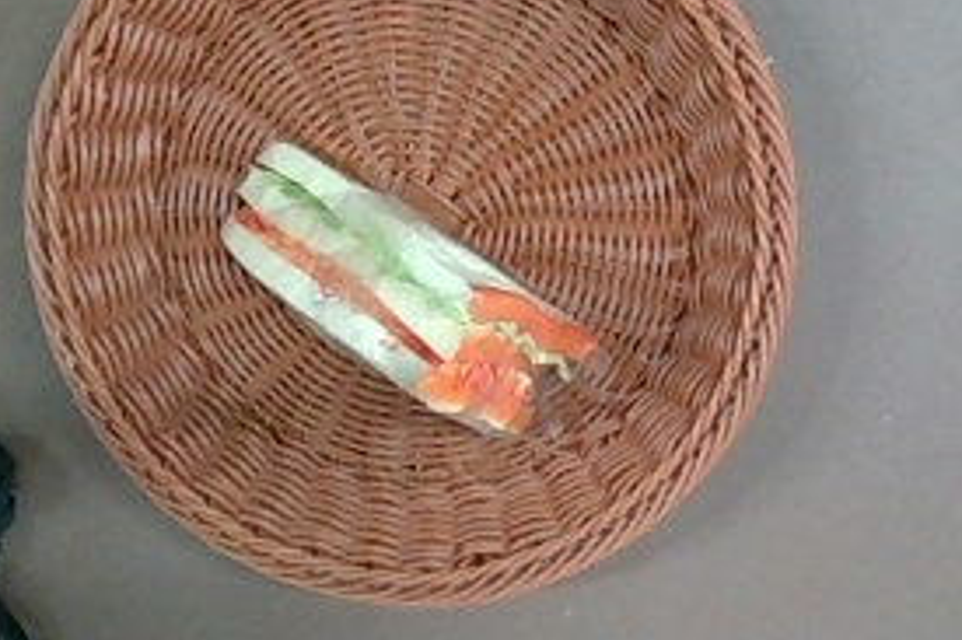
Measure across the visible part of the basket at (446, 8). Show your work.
Real size ≈ 28.8 cm
Edge pixels: (29, 213), (792, 213)
Size in the image = 792 − 29 = 763 px
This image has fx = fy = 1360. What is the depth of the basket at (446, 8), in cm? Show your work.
Distance from the camera = focal length × real size / size in the image = 1360 × 28.8 / 763 = 51.3 cm
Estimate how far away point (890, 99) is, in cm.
54.9
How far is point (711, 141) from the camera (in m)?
0.525
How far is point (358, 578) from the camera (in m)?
0.541
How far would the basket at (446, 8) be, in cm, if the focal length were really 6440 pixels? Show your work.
Distance from the camera = focal length × real size / size in the image = 6440 × 28.8 / 763 = 243.1 cm
